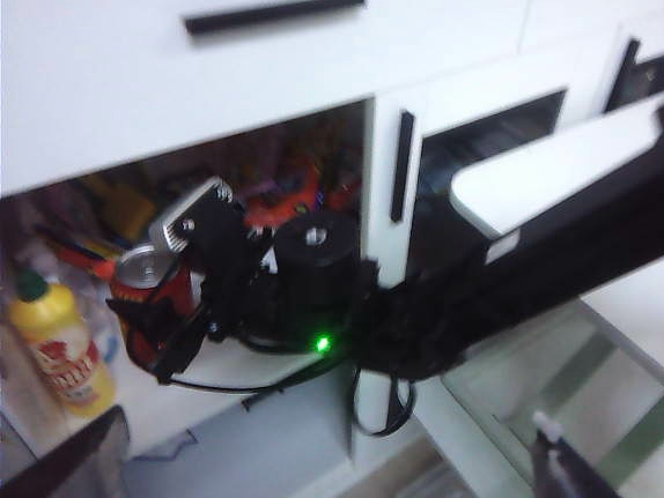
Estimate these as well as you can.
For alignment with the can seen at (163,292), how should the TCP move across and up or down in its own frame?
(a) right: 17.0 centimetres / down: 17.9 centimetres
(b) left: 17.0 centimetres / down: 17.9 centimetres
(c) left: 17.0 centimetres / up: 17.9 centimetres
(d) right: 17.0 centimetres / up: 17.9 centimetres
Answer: (b)
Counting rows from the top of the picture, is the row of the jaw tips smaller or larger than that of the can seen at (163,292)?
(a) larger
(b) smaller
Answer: (a)
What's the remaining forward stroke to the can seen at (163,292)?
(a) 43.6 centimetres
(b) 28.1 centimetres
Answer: (b)
